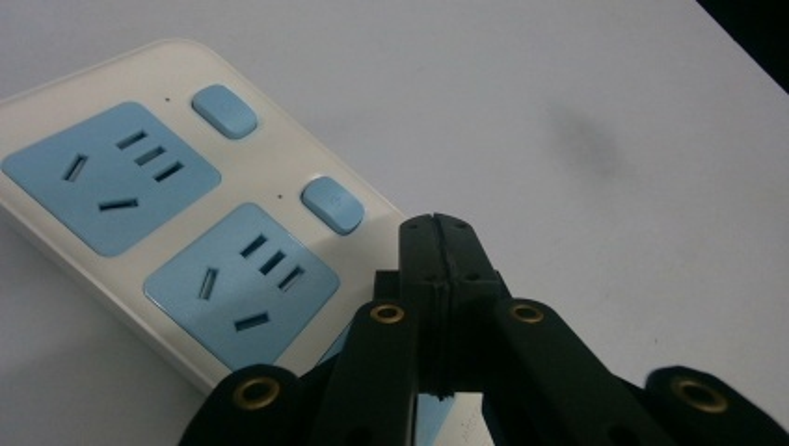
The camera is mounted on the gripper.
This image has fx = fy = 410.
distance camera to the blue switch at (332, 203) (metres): 0.116
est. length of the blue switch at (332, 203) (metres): 0.019
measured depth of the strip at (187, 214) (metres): 0.100
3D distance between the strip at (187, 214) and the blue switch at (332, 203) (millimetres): 37
